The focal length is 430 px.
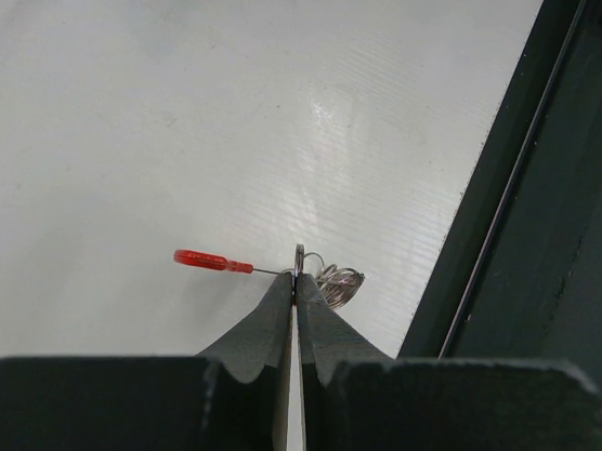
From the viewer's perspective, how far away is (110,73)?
1.044 feet

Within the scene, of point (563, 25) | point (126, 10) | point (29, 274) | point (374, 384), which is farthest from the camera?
point (563, 25)

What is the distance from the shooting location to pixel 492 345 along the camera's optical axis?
1.035 ft

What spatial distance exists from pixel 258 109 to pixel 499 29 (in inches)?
8.26

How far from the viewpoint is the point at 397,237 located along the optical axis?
0.322 meters

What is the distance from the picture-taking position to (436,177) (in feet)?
1.083

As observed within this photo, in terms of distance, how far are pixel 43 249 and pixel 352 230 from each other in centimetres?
22.3

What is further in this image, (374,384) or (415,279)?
(415,279)

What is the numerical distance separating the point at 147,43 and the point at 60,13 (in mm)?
69

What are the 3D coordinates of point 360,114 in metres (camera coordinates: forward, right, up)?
(0.330, 0.046, 0.086)

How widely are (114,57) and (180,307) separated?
194 millimetres

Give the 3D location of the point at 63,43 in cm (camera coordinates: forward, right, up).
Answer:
(31.8, -17.9, 13.6)

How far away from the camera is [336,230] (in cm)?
31.8

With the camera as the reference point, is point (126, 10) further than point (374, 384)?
Yes

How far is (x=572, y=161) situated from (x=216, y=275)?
293mm

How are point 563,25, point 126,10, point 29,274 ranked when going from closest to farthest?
1. point 29,274
2. point 126,10
3. point 563,25

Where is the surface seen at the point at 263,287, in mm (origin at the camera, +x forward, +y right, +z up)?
(309, -27, -45)

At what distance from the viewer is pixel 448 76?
340 mm

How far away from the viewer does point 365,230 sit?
320 mm

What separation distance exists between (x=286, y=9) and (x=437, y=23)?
123mm

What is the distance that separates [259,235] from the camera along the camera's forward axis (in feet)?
1.027

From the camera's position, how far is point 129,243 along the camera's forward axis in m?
0.305

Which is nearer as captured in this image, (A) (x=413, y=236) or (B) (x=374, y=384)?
(B) (x=374, y=384)
